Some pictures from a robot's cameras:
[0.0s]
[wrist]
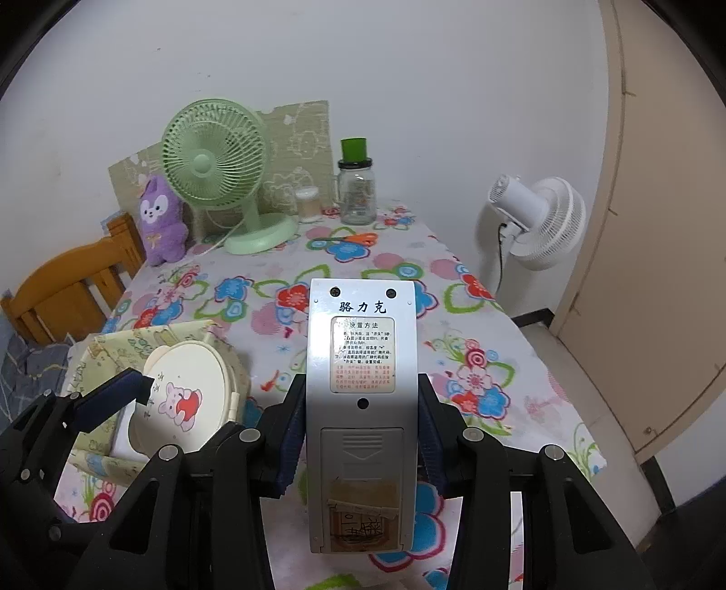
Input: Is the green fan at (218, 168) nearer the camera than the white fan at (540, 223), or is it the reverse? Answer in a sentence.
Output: Pretty sure it's the green fan.
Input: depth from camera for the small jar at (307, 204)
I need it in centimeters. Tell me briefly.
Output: Around 59.5 cm.
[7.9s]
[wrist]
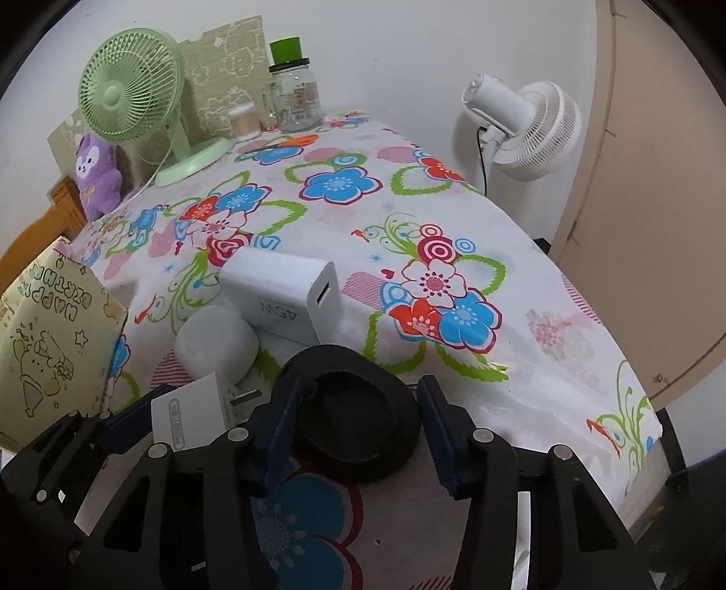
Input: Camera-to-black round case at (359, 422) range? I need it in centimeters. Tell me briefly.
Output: Maybe 10.8 cm.
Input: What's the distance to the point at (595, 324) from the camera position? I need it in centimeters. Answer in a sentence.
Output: It's roughly 13.4 cm from the lens.
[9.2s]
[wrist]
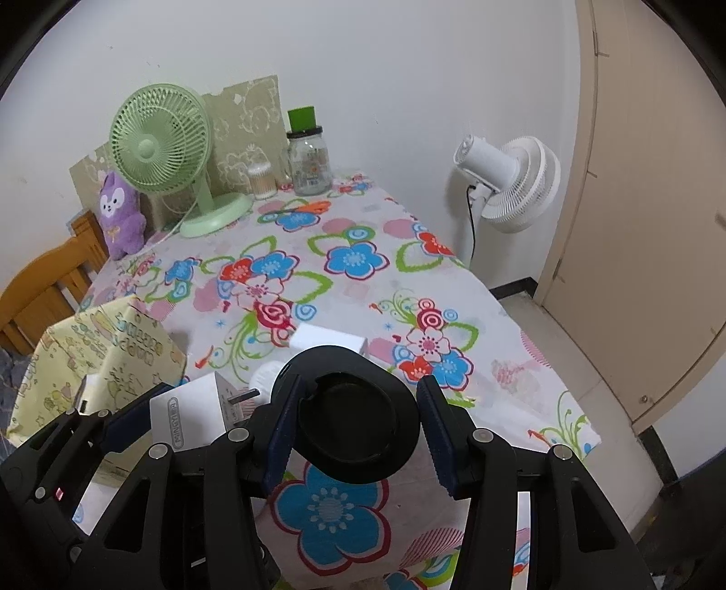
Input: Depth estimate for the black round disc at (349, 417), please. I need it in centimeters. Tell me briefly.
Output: Around 11.0 cm.
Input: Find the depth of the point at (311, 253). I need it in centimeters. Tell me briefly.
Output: About 37.5 cm.
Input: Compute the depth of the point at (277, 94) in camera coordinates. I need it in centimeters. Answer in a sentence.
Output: The depth is 47.2 cm.
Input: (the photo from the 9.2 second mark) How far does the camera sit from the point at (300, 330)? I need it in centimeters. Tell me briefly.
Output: Roughly 21.6 cm from the viewpoint.
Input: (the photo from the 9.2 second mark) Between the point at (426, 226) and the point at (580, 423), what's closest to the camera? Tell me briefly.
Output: Looks like the point at (580, 423).
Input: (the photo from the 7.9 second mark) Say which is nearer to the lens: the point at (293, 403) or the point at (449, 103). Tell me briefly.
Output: the point at (293, 403)
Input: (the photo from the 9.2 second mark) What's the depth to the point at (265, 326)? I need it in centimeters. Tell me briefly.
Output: 28.3 cm.
